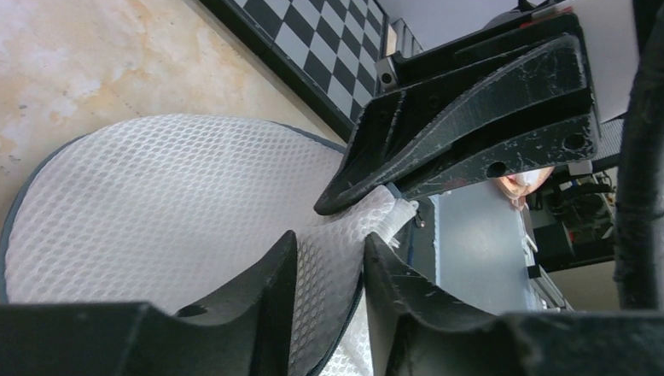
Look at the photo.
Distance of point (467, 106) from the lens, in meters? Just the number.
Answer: 0.155
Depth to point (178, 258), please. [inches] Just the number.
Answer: 7.1
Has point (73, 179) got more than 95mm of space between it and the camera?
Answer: Yes.
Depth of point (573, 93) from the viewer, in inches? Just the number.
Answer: 6.1
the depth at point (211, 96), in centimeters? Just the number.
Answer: 27.6
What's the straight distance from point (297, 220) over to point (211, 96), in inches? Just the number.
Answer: 5.6
